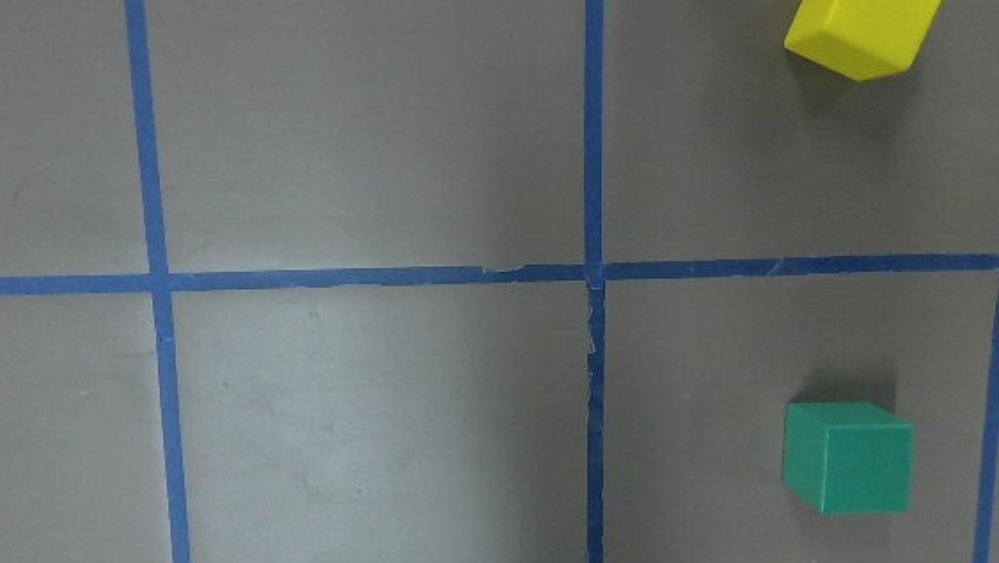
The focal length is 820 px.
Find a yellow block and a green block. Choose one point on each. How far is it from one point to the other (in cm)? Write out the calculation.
Yellow block: at (866, 7), depth ≈ 40.0 cm
Green block: at (849, 457), depth ≈ 43.8 cm
Difference across the image ≈ 22.6 cm
Depth difference = 43.8 − 40.0 = 3.8 cm
Straight-line distance = √(difference across the image² + depth difference²) = √(22.6² + 3.8²) = 22.9 cm
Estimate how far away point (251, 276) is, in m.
0.46
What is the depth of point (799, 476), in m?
0.47
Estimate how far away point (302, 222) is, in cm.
45.2
